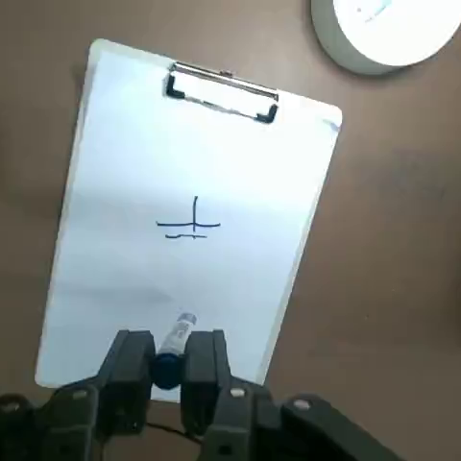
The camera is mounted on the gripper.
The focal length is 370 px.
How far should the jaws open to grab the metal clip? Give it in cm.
2.7 cm
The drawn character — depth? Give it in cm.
33.2 cm
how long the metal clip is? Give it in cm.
9.5 cm
